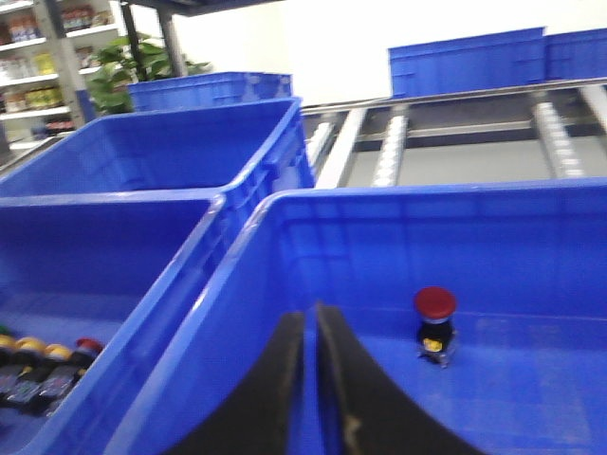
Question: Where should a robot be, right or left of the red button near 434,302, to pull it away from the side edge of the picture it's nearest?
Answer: Left.

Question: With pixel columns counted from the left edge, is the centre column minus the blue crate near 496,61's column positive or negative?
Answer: Negative.

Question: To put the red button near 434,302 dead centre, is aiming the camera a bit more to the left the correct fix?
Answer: No.

